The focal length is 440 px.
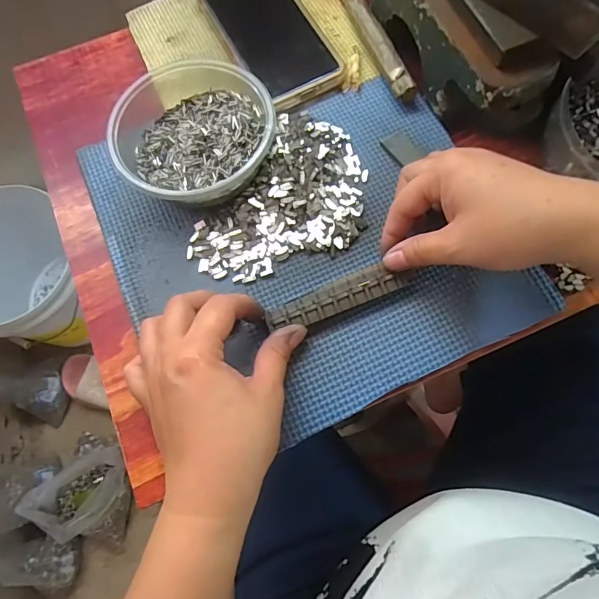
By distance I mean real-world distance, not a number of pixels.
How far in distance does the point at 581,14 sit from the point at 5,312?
0.958m

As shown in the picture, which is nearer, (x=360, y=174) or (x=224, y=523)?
(x=224, y=523)

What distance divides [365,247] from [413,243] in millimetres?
47

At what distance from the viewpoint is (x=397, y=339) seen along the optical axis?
0.974 feet

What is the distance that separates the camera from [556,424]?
1.345 feet

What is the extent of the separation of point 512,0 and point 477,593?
351mm

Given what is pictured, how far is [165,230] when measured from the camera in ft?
1.097

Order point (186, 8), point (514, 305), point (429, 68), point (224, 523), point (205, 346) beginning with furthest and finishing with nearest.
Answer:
point (186, 8) > point (429, 68) > point (514, 305) > point (205, 346) > point (224, 523)

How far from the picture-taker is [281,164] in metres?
0.328

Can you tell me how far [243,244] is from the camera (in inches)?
12.58

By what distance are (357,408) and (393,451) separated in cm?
75.3

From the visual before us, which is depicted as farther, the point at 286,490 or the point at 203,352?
the point at 286,490

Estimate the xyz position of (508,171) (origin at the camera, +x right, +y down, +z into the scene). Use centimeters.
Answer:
(10.9, -6.7, 23.2)

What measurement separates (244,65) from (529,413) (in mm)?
407

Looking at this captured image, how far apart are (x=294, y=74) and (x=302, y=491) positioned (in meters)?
0.377

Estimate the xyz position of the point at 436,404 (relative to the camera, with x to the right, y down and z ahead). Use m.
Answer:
(0.249, 0.191, 0.803)

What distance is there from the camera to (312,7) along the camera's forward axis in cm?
40.0

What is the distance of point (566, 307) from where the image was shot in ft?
1.001

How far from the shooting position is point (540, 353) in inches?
16.45

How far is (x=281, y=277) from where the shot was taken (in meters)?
0.315

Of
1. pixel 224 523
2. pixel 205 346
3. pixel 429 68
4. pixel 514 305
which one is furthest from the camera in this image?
pixel 429 68

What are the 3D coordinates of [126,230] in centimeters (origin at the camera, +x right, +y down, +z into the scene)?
(-13.2, -5.3, 33.7)

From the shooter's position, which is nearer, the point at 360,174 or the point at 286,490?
the point at 360,174
